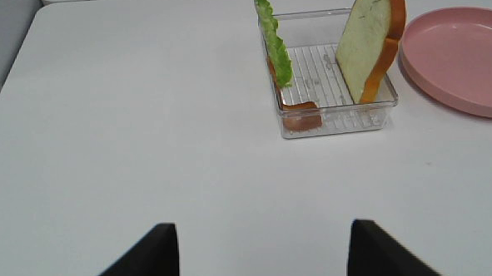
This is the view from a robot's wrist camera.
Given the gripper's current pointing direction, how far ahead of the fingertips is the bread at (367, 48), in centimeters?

37.5 cm

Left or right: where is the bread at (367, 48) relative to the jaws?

right

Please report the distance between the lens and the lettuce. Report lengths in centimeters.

48.6 cm

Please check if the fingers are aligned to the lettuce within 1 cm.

no

